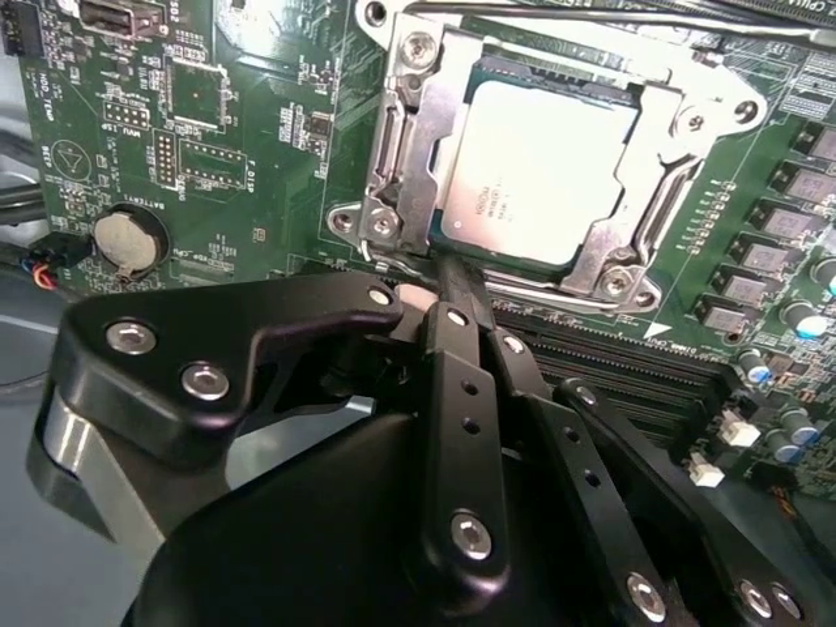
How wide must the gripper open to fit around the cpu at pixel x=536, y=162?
4.5 cm or so.
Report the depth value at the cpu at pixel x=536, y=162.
13.4 cm from the camera.
